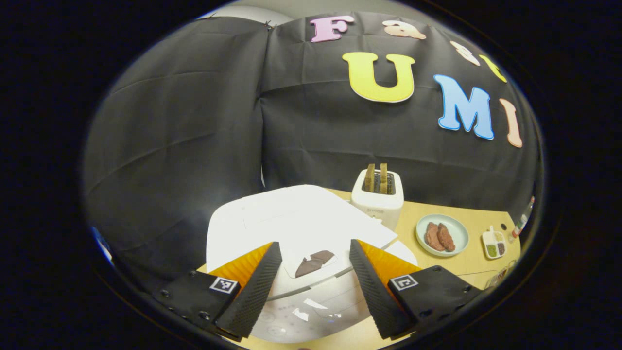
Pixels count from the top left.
Q1. I need the actual distance from the spot at <405, 142> to the spot at <341, 84>, not the on-screen one.
A1. 41.9 cm

Q2. Between the spot at <341, 84> and the spot at <216, 201>, what's closest to the camera?
A2. The spot at <341, 84>

Q3. Given the spot at <385, 212> and the spot at <405, 94>, return the one closer to the camera.
A3. The spot at <385, 212>

Q4. The spot at <418, 242> closer than the spot at <405, 142>? (Y/N)
A4. Y

Q5. From this vantage point, how far off is the spot at <243, 117>?
A5. 74.9 cm

